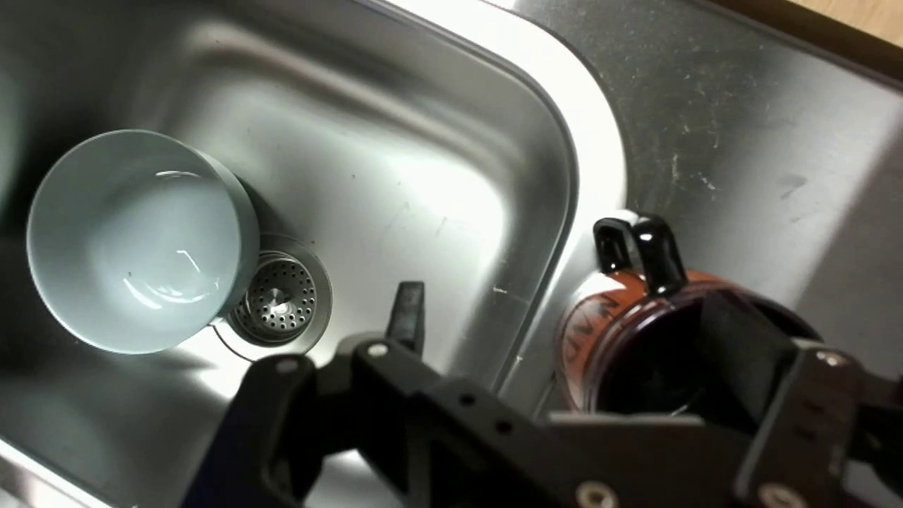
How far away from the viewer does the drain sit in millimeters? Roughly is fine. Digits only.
474
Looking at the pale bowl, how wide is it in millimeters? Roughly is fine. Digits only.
180
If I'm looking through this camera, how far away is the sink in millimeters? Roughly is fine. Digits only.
282
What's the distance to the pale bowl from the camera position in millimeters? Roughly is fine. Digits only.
478
